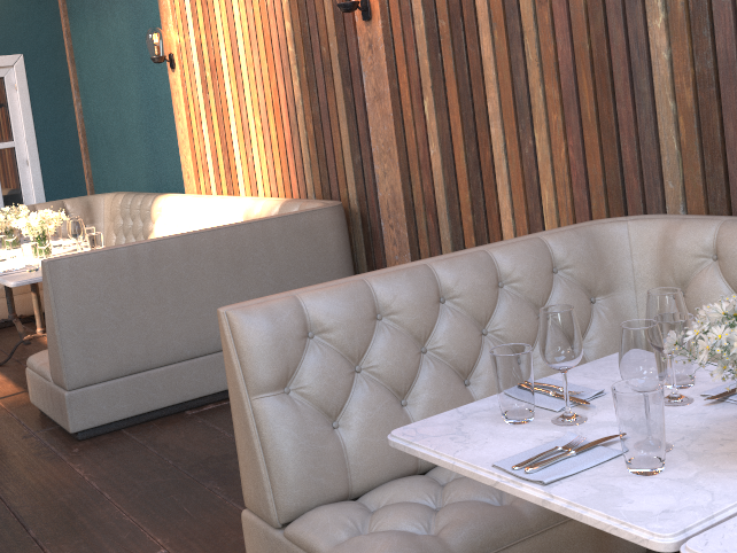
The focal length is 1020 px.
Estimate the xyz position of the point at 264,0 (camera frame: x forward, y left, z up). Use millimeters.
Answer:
(6015, 628, 1667)

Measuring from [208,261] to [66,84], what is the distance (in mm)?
5470

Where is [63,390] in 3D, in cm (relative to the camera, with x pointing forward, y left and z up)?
(472, 140, -52)

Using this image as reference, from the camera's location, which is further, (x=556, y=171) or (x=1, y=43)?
(x=1, y=43)

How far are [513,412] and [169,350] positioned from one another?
9.87ft

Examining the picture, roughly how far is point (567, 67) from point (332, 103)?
1887 mm

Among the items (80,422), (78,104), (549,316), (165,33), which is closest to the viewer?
(549,316)

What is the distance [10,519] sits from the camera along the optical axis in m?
3.92

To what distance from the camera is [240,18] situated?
6350 millimetres

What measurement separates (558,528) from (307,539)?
0.66 meters

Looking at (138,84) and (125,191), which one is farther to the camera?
(125,191)

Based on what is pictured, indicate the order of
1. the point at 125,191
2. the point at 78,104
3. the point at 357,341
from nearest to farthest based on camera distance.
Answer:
the point at 357,341 < the point at 125,191 < the point at 78,104

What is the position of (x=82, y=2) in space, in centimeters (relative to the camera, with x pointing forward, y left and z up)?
(915, 264, 251)

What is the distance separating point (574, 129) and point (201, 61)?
367 cm

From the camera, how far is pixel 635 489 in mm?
1812

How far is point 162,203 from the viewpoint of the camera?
25.1 ft

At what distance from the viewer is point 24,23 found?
9.44 meters

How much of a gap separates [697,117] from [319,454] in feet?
5.83

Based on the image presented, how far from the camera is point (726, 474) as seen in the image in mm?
1825

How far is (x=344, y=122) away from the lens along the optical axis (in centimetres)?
551

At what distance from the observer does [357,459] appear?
9.71 feet

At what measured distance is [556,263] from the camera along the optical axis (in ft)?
11.4
